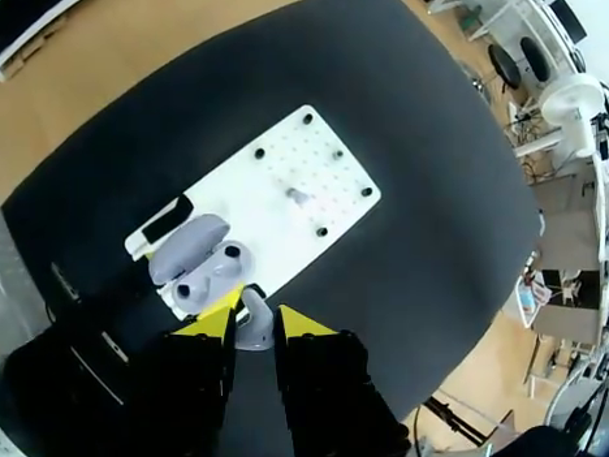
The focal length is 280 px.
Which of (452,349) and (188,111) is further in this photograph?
(452,349)

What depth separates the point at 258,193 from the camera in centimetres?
32.0

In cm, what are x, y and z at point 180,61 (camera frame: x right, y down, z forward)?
(-16.9, -23.6, 30.8)

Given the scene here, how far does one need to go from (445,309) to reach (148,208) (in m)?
0.454

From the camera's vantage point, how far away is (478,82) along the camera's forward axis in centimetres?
149.0

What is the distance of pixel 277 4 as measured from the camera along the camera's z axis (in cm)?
112.7

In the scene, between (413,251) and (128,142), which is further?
(413,251)

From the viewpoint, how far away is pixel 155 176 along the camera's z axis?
0.976ft

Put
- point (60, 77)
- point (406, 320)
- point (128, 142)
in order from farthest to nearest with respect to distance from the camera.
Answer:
1. point (60, 77)
2. point (406, 320)
3. point (128, 142)

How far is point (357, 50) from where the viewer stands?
1.226 ft

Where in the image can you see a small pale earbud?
(251, 326)

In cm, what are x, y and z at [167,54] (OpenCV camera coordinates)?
(-62.3, -82.3, 98.7)

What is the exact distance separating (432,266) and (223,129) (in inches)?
13.92

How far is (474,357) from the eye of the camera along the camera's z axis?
1180mm

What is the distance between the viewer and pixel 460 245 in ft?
1.313

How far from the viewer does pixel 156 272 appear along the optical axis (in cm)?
12.0

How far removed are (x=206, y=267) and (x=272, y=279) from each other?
7.42 inches

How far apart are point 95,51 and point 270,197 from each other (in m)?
1.445
